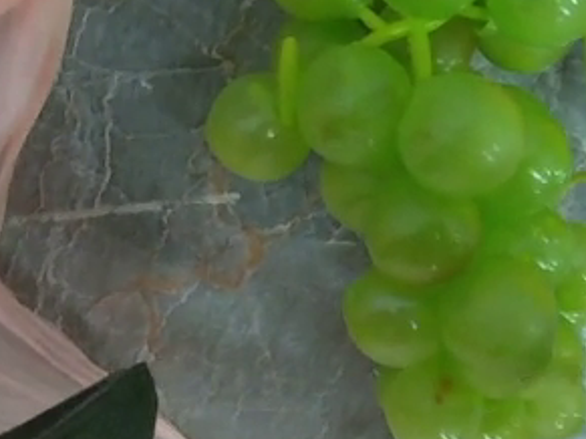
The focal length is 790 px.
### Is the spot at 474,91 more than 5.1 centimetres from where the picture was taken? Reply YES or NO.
YES

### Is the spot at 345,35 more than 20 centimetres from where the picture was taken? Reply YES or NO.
NO

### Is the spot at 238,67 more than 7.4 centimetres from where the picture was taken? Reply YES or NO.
YES

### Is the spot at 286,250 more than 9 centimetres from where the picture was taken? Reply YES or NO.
YES

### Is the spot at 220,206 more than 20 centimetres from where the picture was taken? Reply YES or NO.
NO

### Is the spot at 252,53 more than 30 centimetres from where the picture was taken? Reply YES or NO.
NO

